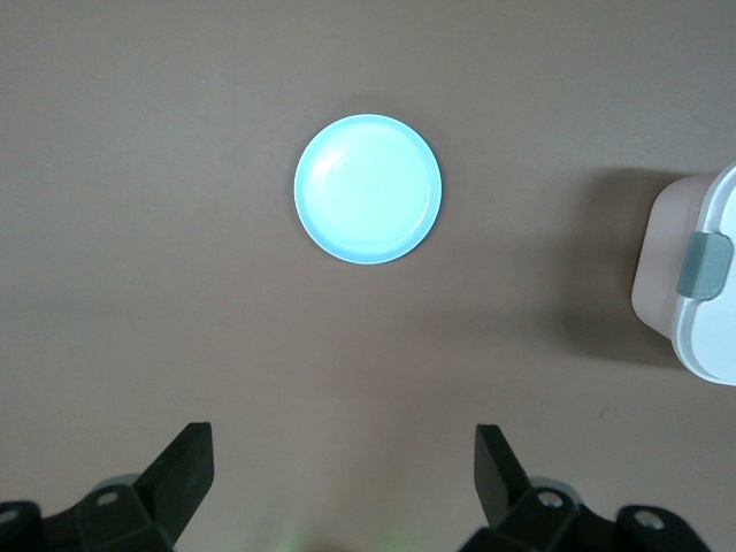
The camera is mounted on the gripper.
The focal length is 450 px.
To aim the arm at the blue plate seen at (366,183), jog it 0 inches to the right and 6 inches up.
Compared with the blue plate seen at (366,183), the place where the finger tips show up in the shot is lower.
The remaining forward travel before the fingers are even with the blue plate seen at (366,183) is 17 inches.
